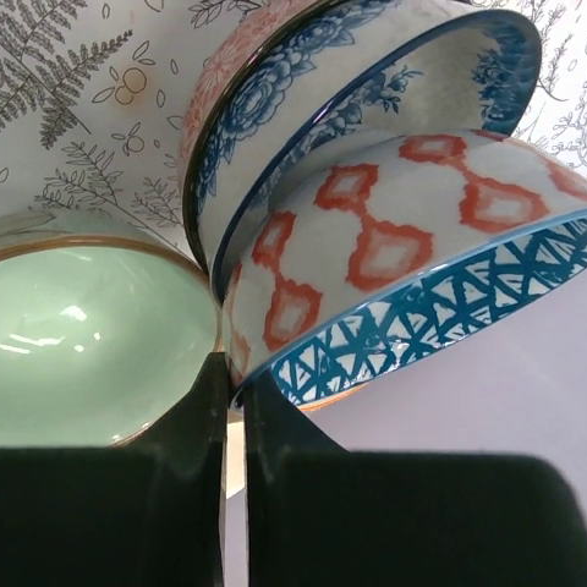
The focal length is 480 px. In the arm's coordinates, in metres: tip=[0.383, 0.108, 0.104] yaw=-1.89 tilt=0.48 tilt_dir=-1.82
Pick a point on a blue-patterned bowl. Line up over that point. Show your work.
Blue-patterned bowl: pixel (322, 88)
Where the gripper would land: (198, 295)
Error right in the image: about 0.025 m
Error up in the image: about 0.077 m
Image right, in the arm's axes = (cos(yaw), sin(yaw)) = (cos(-1.89), sin(-1.89)) = (-0.314, -0.949)
Image up, in the arm's axes = (-sin(yaw), cos(yaw)) = (0.949, -0.314)
Move = error right * image right + error up * image up = 0.025 * (-0.314, -0.949) + 0.077 * (0.949, -0.314) = (0.065, -0.048) m
Target = tip + move = (0.383, 0.108) + (0.065, -0.048) = (0.448, 0.060) m
Length of the move = sqrt(0.065^2 + (-0.048)^2) = 0.081 m
Already lined up (within 0.02 m)? 0.081 >= 0.02, so no
